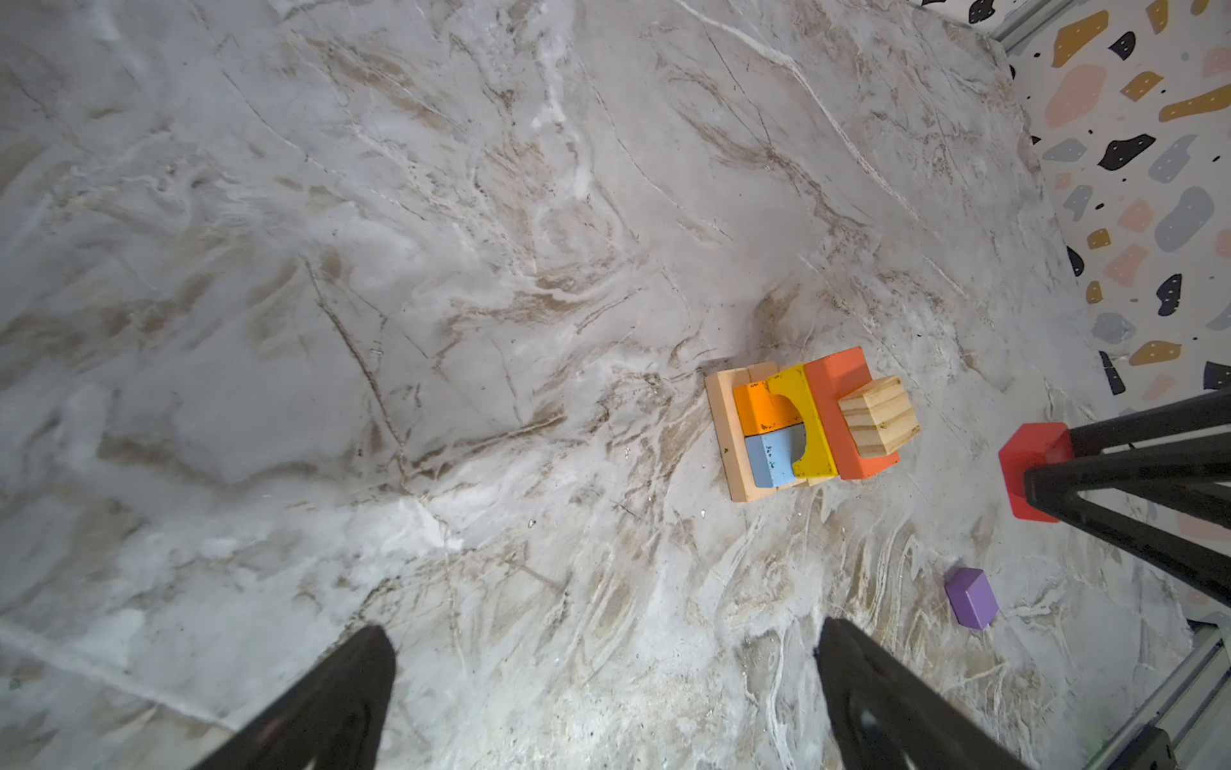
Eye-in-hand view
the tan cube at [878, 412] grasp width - 3 centimetres
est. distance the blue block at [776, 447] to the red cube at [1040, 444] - 11 centimetres
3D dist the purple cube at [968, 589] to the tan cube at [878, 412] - 22 centimetres
